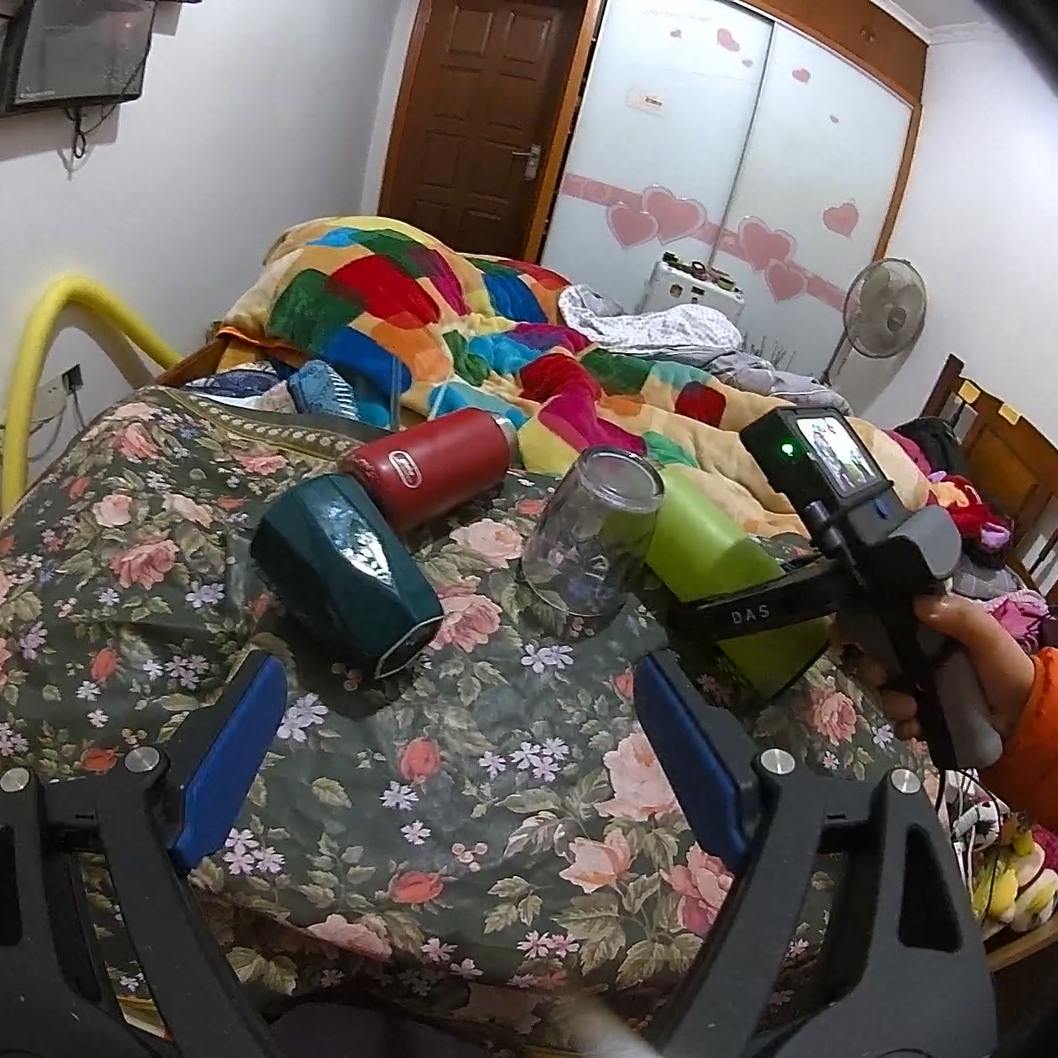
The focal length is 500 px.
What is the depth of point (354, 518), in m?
0.23
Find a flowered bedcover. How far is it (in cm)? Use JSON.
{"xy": [459, 815], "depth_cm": 19.7}
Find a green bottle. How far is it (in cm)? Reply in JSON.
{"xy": [695, 562], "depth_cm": 28.0}
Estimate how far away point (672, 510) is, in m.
0.29
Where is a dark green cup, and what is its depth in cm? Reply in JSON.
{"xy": [345, 570], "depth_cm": 21.7}
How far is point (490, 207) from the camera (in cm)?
226.1
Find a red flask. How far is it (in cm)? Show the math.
Pixel: (430, 469)
Edges: (418, 424), (451, 511)
Apparent span = √((451 − 418)² + (511 − 424)²) = 93 px
Real span ≈ 5.9 cm
Distance from the camera = focal length × real span / apparent span = 500 × 5.9 / 93 = 31.7 cm
